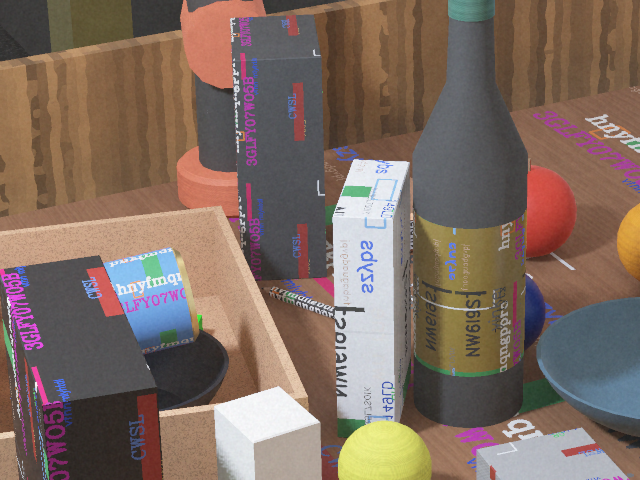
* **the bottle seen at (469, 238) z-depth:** 1.33m
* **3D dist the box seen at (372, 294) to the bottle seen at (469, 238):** 0.07m
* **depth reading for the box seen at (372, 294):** 1.33m
